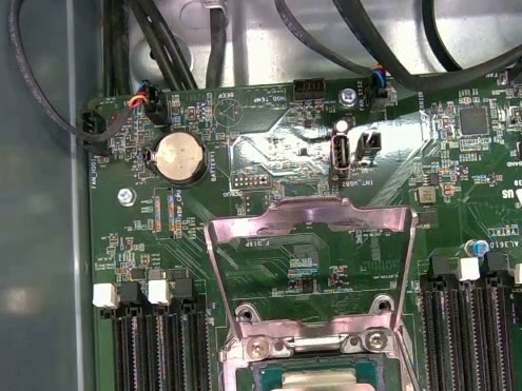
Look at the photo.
The chip @ <472, 117>: how wide? Give it in cm. Return JSON.
Answer: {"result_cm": 1.2}
What's the as-the-crow-flies distance from the chip @ <472, 117> to the green motherboard @ <511, 174>? Give it in cm. Return JSON.
Answer: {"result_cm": 2.9}
